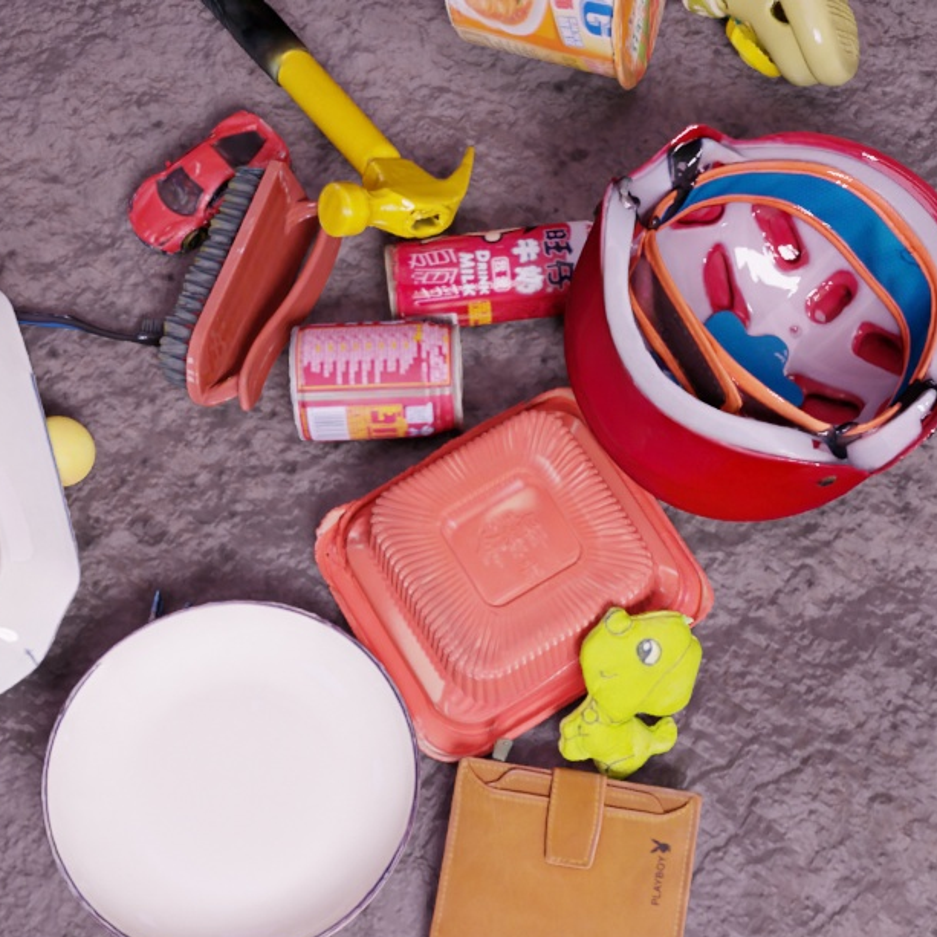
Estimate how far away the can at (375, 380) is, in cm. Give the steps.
Opposite edges: (289, 380), (461, 380)
Physical span ≈ 9.8 cm
Span in pixels = 461 − 289 = 172 px
Focal length ≈ 1400 px
Distance = focal length × physical span ÷ span in pixels = 1400 × 9.8 ÷ 172 = 79.8 cm
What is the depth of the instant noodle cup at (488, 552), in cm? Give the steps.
Opposite edges: (372, 654), (646, 491)
Physical span ≈ 17.3 cm
Span in pixels = √((646 − 372)² + (654 − 491)²) = 319 px
Distance = focal length × physical span ÷ span in pixels = 1400 × 17.3 ÷ 319 = 75.9 cm
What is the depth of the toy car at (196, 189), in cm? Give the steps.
Opposite edges: (138, 237), (269, 126)
Physical span ≈ 10.5 cm
Span in pixels = √((269 − 138)² + (237 − 126)²) = 172 px
Distance = focal length × physical span ÷ span in pixels = 1400 × 10.5 ÷ 172 = 85.5 cm
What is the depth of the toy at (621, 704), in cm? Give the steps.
Opposite edges: (662, 609), (617, 779)
Physical span ≈ 9.2 cm
Span in pixels = √((662 − 617)² + (779 − 609)²) = 176 px
Distance = focal length × physical span ÷ span in pixels = 1400 × 9.2 ÷ 176 = 73.2 cm
